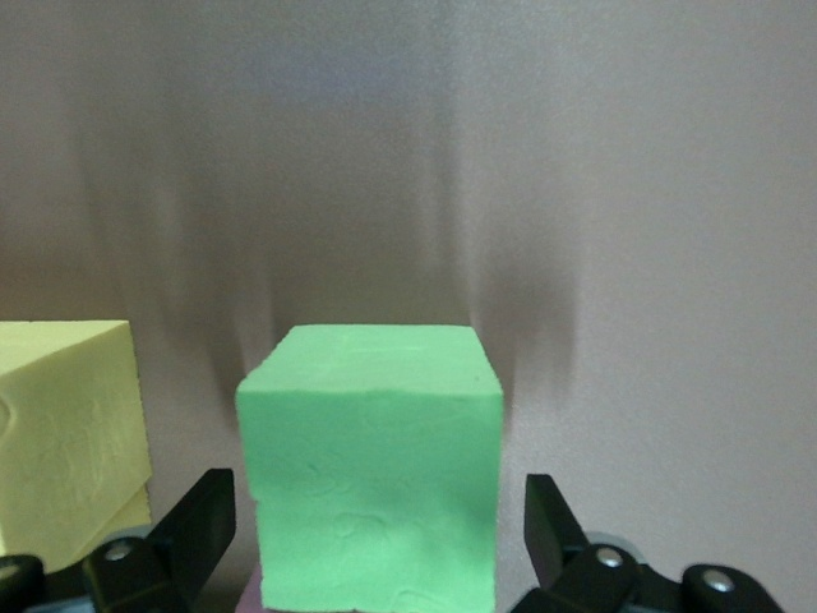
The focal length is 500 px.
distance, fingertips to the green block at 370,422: 7 centimeters
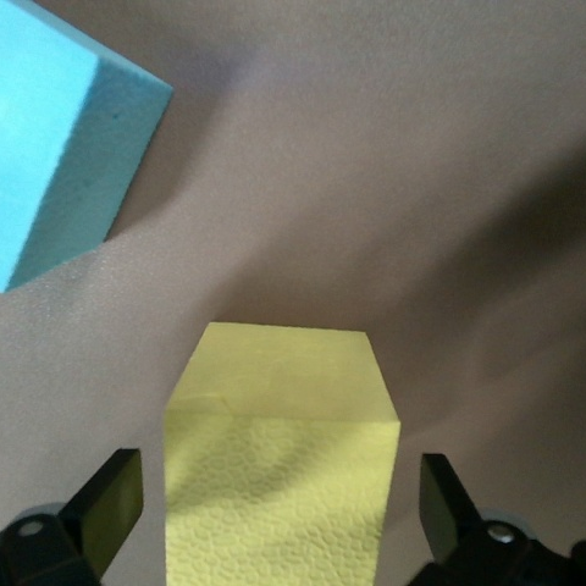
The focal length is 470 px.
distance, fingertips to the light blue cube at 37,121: 13 centimeters
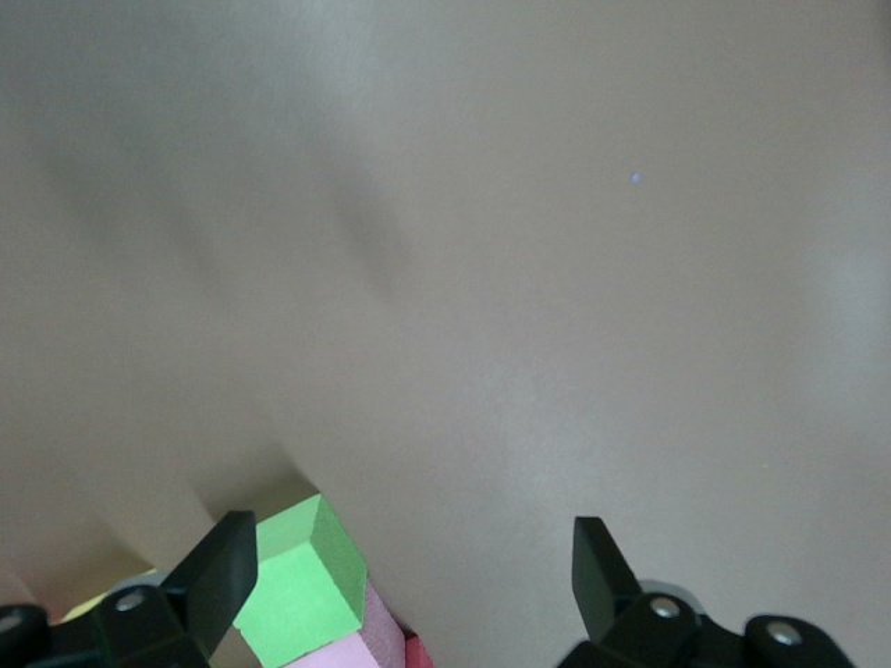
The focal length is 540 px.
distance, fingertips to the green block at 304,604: 16 centimeters
